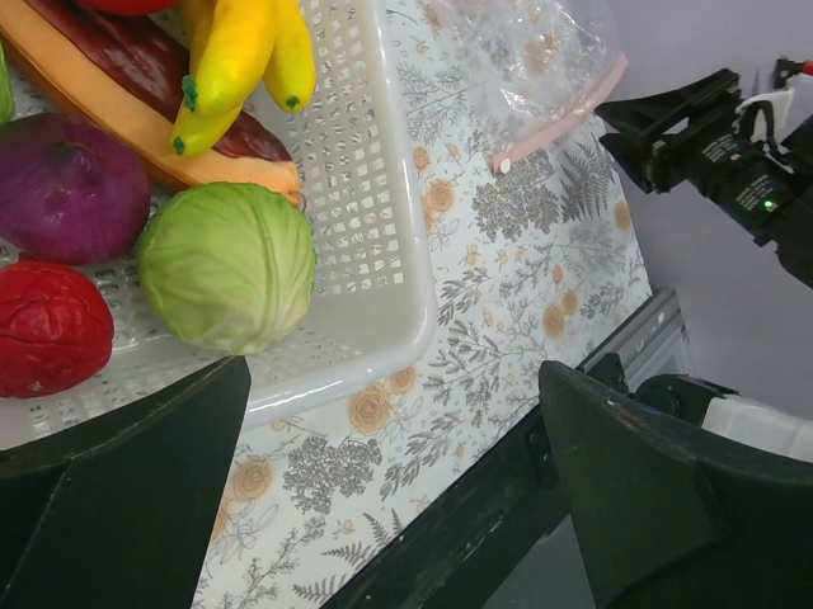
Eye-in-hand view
Relative to the small red tomato near (55,314), the gripper is on the right.
The position of the purple onion near (74,187), relative to the small red tomato near (55,314) in the camera's left/right, up/down and forward/back directions, is 0.1 cm right, 5.9 cm up and 1.2 cm forward.
Looking at the pale green cabbage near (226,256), you'd find the gripper off to the right in this shot.
From the camera's view, the white basket near (371,320) is located, with respect to the hand, on the left.
toward the small red tomato near (55,314), the camera-relative depth direction for the white basket near (371,320): closer
Toward the white basket near (371,320), the purple onion must move in the image in this vertical direction: down.
